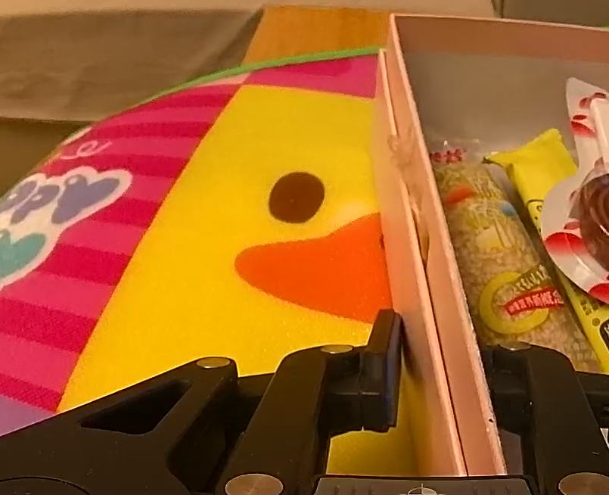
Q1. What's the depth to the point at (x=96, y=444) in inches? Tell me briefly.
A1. 2.7 in from the camera.

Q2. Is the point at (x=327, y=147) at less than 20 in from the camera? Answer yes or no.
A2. Yes

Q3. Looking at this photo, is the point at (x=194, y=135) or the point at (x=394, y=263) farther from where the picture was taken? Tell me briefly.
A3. The point at (x=194, y=135) is farther.

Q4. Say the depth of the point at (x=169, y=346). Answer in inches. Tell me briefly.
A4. I'd say 6.8 in.

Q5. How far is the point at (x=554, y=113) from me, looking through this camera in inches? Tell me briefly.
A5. Roughly 9.1 in.

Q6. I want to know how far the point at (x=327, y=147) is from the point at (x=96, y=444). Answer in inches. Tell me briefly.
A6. That's roughly 7.8 in.

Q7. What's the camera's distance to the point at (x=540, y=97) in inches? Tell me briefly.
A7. Roughly 8.9 in.

